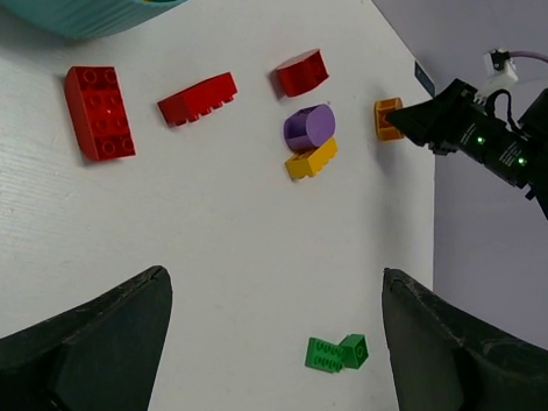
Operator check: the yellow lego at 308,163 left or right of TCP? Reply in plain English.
The side of the gripper that the yellow lego at 308,163 is on is the right.
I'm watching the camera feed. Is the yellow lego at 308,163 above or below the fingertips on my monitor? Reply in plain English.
In the shot, the yellow lego at 308,163 is above the fingertips.
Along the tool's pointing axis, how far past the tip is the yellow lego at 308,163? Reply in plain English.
The approach depth from the fingertips to the yellow lego at 308,163 is about 28.3 cm.
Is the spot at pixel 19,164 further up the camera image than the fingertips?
Yes.
